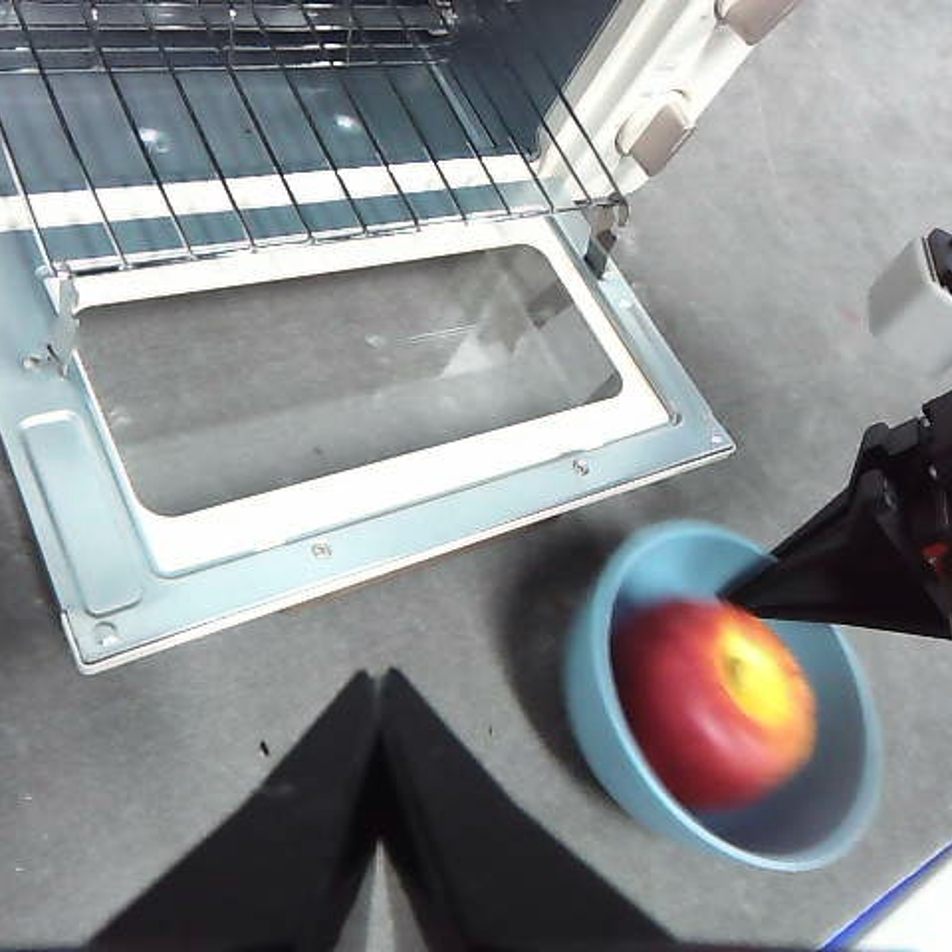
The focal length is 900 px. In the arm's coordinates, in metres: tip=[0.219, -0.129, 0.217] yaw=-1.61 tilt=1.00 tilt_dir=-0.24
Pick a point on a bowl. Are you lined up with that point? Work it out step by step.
Bowl: at (619, 750)
Spot straight below the gripper: (188, 929)
Error right in the picture ≈ 0.130 m
Error up in the picture ≈ 0.052 m
Picture right, in the arm's axes = (cos(yaw), sin(yaw)) = (cos(-1.61), sin(-1.61)) = (-0.039, -0.999)
Picture up, in the arm's axes = (-sin(yaw), cos(yaw)) = (0.999, -0.039)
Move = error right * picture right + error up * picture up = 0.130 * (-0.039, -0.999) + 0.052 * (0.999, -0.039) = (0.047, -0.132) m
New position = tip + move = (0.219, -0.129) + (0.047, -0.132) = (0.266, -0.261) m
Distance to move = sqrt(0.047^2 + (-0.132)^2) = 0.140 m
Lined up (within 0.02 m)? 0.140 >= 0.02, so no
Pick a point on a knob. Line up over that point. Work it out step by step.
Knob: at (659, 133)
Spot straight below the gripper: (188, 929)
Error right in the picture ≈ 0.170 m
Error up in the picture ≈ 0.336 m
Picture right, in the arm's axes = (cos(yaw), sin(yaw)) = (cos(-1.61), sin(-1.61)) = (-0.039, -0.999)
Picture up, in the arm's axes = (-sin(yaw), cos(yaw)) = (0.999, -0.039)
Move = error right * picture right + error up * picture up = 0.170 * (-0.039, -0.999) + 0.336 * (0.999, -0.039) = (0.329, -0.183) m
New position = tip + move = (0.219, -0.129) + (0.329, -0.183) = (0.548, -0.312) m
Distance to move = sqrt(0.329^2 + (-0.183)^2) = 0.376 m
Lined up to begin with (within 0.02 m)? 0.376 >= 0.02, so no
